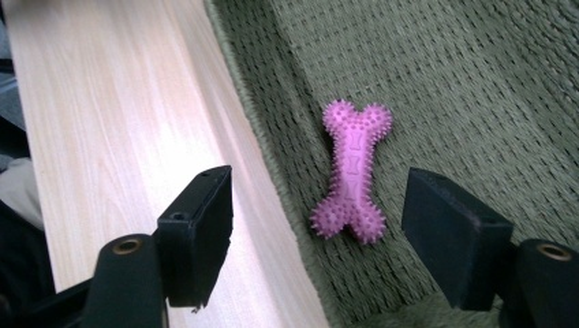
(1) In this image, which is closer: the pink spiky bone toy at 354,170 or the spot at pixel 396,96?
Solution: The pink spiky bone toy at 354,170.
(2) depth from camera for the spot at pixel 432,309
Solution: 21.8 cm.
(3) What's the 3D distance the spot at pixel 512,32 to the pink spiky bone toy at 354,170?
Solution: 21.3 cm.
